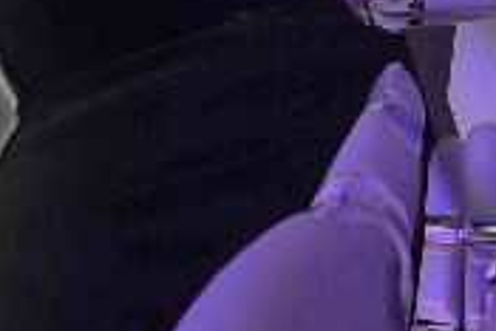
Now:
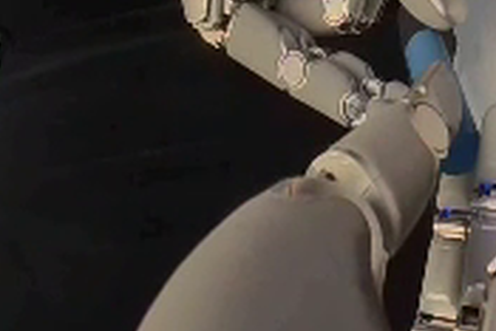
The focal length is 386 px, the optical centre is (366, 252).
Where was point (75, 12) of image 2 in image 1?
[88, 61]
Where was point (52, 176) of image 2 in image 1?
[79, 218]
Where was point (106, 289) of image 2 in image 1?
[139, 317]
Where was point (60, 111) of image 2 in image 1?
[82, 156]
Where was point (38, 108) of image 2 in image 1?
[60, 156]
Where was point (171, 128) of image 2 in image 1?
[191, 156]
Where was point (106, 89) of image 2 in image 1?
[125, 128]
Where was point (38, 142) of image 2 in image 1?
[63, 188]
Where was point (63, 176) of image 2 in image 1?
[90, 216]
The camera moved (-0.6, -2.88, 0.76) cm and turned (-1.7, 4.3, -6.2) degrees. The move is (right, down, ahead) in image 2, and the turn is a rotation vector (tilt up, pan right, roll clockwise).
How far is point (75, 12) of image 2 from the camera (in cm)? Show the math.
Match in image 1: (88, 61)
Lens distortion: too large to triangulate
Depth ≈ 105.4 cm
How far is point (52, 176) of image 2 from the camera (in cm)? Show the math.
Match in image 1: (79, 218)
Lens distortion: too large to triangulate
Depth ≈ 83.2 cm
